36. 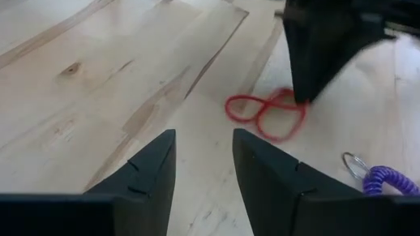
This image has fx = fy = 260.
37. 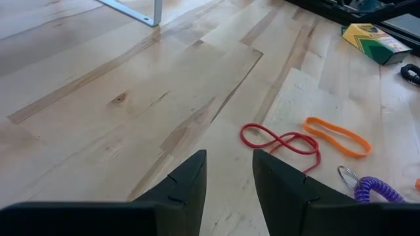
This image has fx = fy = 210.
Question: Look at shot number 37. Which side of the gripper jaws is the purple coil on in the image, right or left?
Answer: Right.

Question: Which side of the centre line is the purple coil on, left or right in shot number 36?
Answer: Right.

